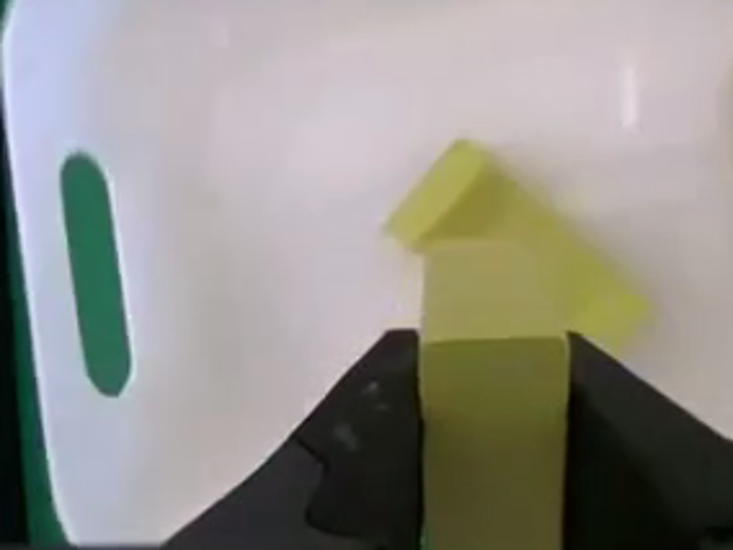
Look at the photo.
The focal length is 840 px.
Relative to the camera, the yellow block at (491, 453) sits at a depth of 87 mm.
Straight-line distance, the surface at (414, 109) to the yellow block at (491, 453): 162 mm.
The surface at (414, 109) lies at roughly 235 mm from the camera.
The actual distance between the surface at (194, 378) and the surface at (138, 107) is close to 75 mm.
The surface at (194, 378) is at a depth of 234 mm.
Checking the surface at (494, 453) against the surface at (109, 471), the farther from the camera turns out to be the surface at (109, 471).
